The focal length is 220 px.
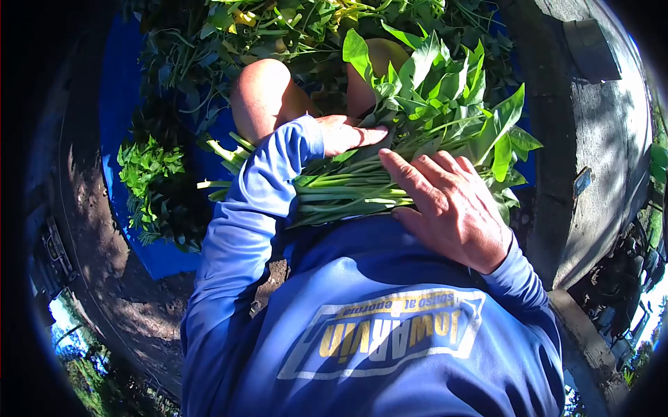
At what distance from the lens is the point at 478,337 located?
0.153 meters

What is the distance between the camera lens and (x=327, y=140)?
252 millimetres

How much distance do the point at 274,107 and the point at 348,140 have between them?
5.13 inches

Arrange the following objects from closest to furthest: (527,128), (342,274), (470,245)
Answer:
(470,245) < (342,274) < (527,128)

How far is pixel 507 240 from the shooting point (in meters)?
0.193

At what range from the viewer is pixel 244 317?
22.0 centimetres

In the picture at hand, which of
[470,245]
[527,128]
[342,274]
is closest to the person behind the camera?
[470,245]

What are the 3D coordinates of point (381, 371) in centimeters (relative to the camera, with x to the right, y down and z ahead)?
(2.2, 12.8, 14.0)

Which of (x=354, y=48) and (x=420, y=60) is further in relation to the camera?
(x=354, y=48)

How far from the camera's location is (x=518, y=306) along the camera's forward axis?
20.9cm

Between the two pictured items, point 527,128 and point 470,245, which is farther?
point 527,128

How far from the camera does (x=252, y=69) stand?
24.3 cm

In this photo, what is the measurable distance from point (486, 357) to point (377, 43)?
1.506ft

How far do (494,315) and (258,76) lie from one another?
0.445 m

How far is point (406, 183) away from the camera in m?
0.223

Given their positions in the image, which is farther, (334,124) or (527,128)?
(527,128)

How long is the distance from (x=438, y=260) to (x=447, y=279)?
1.11 inches

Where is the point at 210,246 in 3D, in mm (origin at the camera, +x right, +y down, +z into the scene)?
(-179, 39, 223)

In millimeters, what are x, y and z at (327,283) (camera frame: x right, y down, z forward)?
(-29, 75, 225)

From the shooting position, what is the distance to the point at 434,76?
258 millimetres

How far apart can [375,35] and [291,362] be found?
0.701m

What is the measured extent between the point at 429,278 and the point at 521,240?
3.051 ft

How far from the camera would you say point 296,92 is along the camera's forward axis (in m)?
0.307
